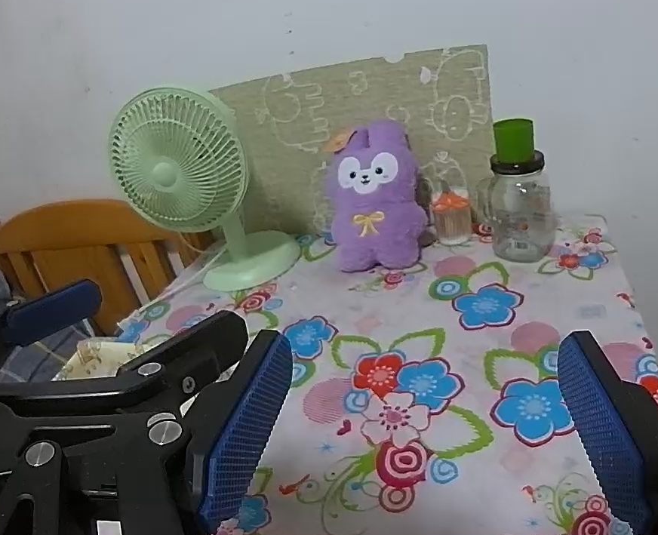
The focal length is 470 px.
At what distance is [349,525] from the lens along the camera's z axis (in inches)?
12.90

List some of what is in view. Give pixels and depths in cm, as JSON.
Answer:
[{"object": "green desk fan", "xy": [186, 183], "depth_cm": 59.7}, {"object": "cream printed fabric box", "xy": [99, 351], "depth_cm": 46.9}, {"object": "flowered table", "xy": [427, 463], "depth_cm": 36.3}, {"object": "purple plush rabbit", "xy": [373, 198], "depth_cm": 64.2}]

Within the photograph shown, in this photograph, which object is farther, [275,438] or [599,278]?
[599,278]

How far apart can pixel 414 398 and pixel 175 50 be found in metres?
0.70

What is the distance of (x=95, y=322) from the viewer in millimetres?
1163

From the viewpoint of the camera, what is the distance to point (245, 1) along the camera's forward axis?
66.3 centimetres

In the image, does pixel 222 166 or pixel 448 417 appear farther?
pixel 222 166

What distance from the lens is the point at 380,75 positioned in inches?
26.09

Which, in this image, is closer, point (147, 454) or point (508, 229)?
point (147, 454)

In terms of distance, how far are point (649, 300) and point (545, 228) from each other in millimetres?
340

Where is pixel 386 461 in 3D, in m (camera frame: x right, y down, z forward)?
(0.043, 0.169, 0.377)

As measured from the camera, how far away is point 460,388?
1.406ft

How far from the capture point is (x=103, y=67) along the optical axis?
814 millimetres

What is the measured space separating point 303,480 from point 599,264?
446 mm

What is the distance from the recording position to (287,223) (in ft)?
2.80

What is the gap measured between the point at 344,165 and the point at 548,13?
1.235 feet

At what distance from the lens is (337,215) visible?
67.9 centimetres

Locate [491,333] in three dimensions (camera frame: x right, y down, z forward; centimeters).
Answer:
(17.6, 7.5, 48.5)
